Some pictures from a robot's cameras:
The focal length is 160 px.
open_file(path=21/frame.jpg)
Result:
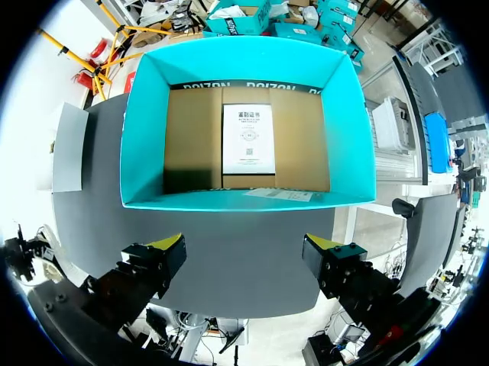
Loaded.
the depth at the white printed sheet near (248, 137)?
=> Around 347 millimetres.
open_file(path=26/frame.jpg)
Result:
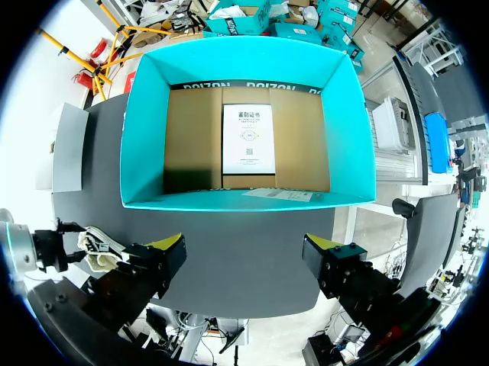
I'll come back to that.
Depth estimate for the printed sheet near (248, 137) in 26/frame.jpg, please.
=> Around 347 millimetres.
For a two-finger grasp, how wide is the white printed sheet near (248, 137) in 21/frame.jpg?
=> Around 112 millimetres.
